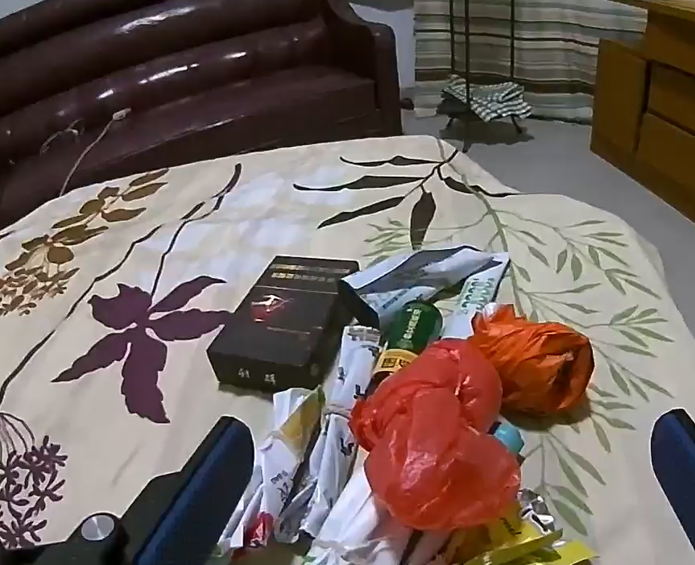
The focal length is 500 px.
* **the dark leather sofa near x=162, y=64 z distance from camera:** 1887 mm
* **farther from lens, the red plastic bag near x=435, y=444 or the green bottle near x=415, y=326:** the green bottle
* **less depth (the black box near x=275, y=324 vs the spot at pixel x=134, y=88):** the black box near x=275, y=324
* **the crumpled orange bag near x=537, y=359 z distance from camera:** 190 mm
